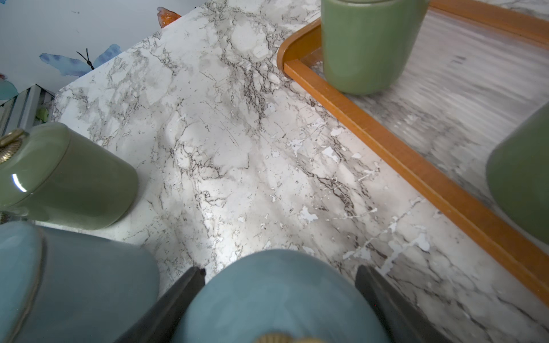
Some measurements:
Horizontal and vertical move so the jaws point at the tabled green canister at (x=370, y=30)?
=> 5.7 cm to the right and 10.8 cm up
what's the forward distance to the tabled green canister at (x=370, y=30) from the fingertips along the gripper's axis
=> Approx. 9.2 cm
